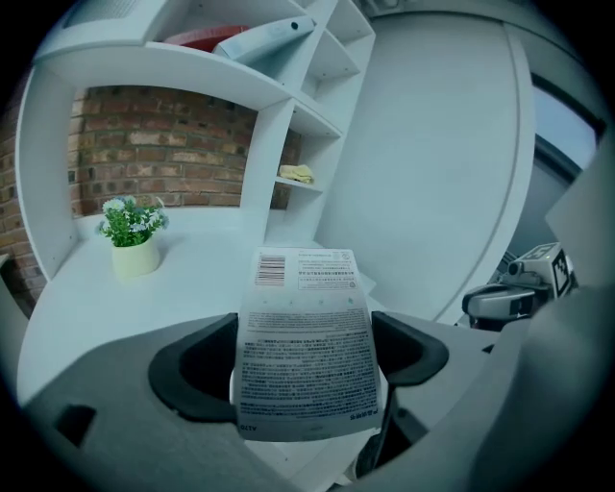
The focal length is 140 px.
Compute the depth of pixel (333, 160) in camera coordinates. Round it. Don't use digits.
Fifty-seven centimetres.

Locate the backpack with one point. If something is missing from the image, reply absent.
absent

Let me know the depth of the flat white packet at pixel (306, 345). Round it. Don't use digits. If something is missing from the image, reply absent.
Eight centimetres.

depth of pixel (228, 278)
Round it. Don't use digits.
Thirty-four centimetres.

